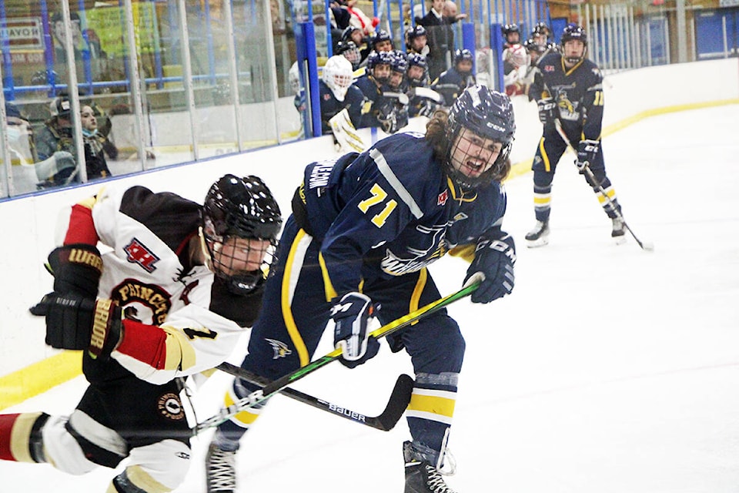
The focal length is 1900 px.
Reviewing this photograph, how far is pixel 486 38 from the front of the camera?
16.0 m

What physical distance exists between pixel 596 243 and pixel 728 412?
201 inches

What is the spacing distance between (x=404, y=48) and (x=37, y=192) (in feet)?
27.6

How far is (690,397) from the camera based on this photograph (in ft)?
17.0

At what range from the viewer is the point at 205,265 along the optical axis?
3.36 meters

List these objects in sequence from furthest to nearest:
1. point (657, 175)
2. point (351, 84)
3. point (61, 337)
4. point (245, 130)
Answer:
point (657, 175)
point (351, 84)
point (245, 130)
point (61, 337)

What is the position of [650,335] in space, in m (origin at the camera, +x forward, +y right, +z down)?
(6.53, 0.96, 0.30)

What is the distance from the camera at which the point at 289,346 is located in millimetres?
4121

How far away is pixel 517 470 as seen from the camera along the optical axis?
4.30m

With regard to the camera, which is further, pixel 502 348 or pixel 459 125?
pixel 502 348

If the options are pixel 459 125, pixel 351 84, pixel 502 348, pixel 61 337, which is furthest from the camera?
pixel 351 84

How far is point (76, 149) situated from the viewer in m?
6.52

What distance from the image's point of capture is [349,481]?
4297mm

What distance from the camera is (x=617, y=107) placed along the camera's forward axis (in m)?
22.0

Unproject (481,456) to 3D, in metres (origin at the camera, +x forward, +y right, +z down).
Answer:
(4.51, 0.27, 0.50)

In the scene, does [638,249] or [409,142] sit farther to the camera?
[638,249]

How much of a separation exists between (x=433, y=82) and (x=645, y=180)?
1.64 meters

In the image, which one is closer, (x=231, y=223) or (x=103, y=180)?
(x=231, y=223)

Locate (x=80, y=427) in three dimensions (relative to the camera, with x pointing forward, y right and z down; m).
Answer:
(3.29, -0.50, 0.31)

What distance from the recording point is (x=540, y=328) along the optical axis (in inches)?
264

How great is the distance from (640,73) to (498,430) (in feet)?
62.8

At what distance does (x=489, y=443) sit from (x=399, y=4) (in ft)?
31.9

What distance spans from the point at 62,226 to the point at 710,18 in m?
19.5
